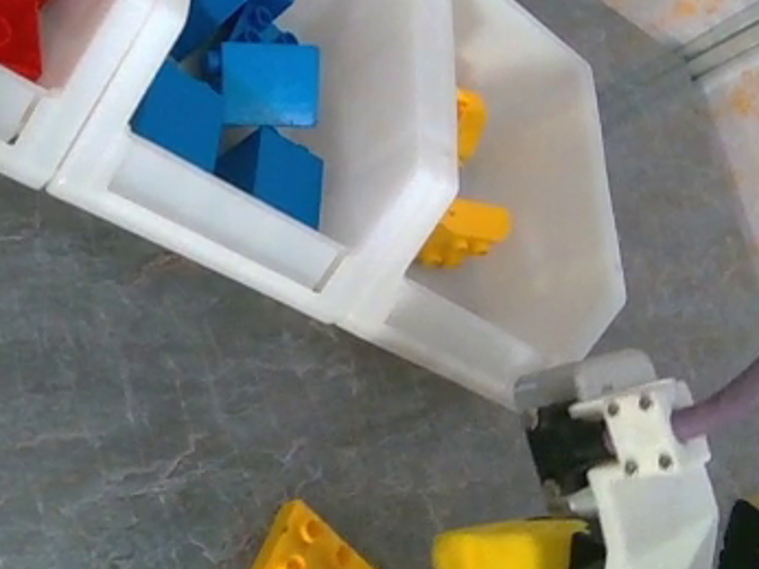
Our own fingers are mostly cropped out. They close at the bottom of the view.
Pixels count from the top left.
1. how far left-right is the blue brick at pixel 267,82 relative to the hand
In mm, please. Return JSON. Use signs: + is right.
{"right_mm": -11}
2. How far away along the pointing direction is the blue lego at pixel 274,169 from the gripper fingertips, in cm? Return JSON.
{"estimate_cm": 23}
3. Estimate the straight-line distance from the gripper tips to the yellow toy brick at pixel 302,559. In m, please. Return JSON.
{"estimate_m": 0.21}
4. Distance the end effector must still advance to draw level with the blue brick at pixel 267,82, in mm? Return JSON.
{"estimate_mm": 252}
